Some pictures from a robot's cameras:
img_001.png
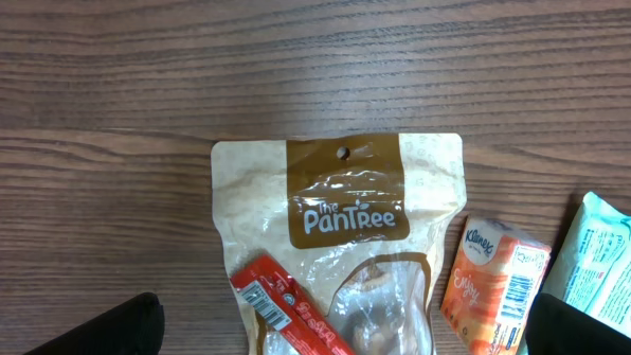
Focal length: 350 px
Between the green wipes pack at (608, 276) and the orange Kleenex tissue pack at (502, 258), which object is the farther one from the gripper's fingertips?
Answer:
The green wipes pack
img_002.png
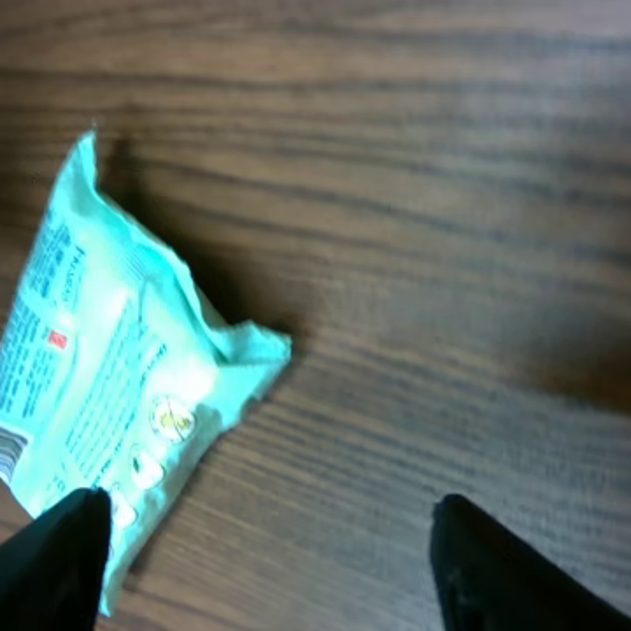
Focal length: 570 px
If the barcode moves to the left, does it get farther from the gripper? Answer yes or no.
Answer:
Yes
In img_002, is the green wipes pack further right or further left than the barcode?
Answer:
Right
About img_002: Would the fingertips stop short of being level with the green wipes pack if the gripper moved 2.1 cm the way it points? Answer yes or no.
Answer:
Yes
